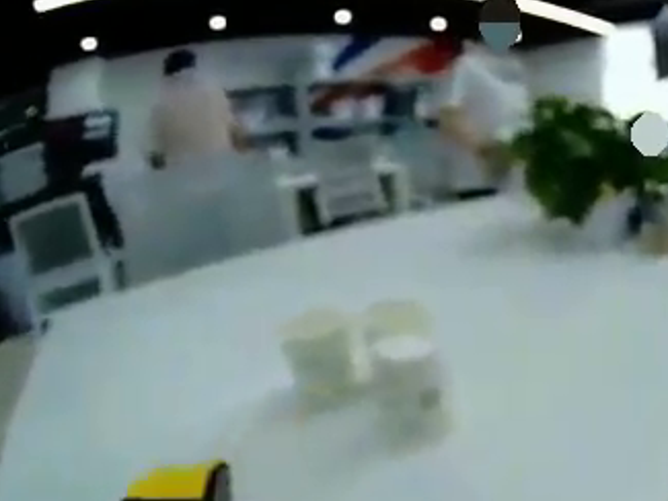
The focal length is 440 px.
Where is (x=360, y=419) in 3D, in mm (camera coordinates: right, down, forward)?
(19, 154, 382)

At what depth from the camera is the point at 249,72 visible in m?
4.99

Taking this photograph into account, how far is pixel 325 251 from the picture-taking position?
102.0 cm

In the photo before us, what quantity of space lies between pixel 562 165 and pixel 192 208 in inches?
34.36

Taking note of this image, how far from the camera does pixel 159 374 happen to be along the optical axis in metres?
0.54

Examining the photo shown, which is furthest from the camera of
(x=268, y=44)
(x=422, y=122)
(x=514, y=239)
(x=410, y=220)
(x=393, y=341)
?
(x=422, y=122)

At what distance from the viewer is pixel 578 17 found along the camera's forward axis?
175.76 inches

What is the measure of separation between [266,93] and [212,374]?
16.617 ft

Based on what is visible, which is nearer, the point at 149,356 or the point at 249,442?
the point at 249,442

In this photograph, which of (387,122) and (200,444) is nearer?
(200,444)

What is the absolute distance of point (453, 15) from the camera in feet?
18.80

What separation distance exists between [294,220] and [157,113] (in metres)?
1.17

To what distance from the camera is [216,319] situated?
70.2 centimetres

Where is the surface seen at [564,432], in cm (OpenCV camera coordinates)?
(18.1, 15.0, 29.8)

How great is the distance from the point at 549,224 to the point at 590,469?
2.677 feet

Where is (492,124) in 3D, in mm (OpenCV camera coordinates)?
(569, -483, 1517)

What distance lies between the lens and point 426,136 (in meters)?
5.17

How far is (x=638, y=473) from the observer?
0.746ft

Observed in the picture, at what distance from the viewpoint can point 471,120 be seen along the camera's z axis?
1.53 metres

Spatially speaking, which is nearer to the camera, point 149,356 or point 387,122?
point 149,356

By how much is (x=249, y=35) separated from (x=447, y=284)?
5.16 meters

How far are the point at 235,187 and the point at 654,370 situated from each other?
1.04 metres

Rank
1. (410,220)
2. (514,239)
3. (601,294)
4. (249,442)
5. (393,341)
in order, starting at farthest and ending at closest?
(410,220)
(514,239)
(601,294)
(249,442)
(393,341)
